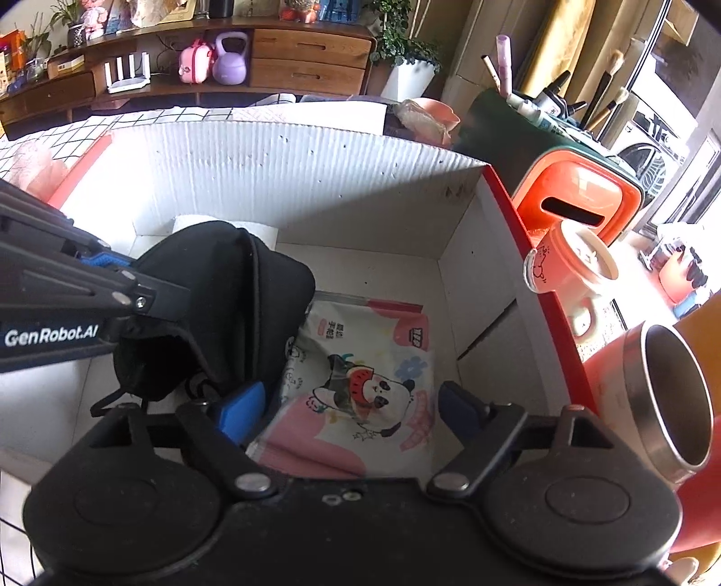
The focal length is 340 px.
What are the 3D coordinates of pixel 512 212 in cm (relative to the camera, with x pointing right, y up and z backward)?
(9.4, 5.6, -17.8)

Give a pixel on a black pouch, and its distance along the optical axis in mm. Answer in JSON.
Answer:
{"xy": [225, 307], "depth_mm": 155}

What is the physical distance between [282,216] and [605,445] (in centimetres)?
23.6

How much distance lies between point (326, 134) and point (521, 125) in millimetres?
171

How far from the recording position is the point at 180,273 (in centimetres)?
14.2

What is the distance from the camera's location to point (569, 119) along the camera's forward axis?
10.49 inches

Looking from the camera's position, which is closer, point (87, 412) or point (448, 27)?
point (87, 412)

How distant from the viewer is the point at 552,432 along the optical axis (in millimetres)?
79

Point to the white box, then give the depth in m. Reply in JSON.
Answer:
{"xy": [289, 176], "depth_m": 0.212}

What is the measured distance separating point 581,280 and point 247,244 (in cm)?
23.2

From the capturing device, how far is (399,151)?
0.201m

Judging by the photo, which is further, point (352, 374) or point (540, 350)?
point (352, 374)

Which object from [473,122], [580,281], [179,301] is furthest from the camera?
[473,122]

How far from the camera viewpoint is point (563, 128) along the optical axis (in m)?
0.224

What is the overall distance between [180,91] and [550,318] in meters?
1.655

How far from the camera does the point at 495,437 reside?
7.8 cm

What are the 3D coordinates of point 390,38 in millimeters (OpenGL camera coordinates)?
(149, 1097, -1047)

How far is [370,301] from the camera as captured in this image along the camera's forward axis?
21.1 cm

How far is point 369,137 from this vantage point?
193 millimetres

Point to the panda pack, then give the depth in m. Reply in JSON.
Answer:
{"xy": [361, 383], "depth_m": 0.172}
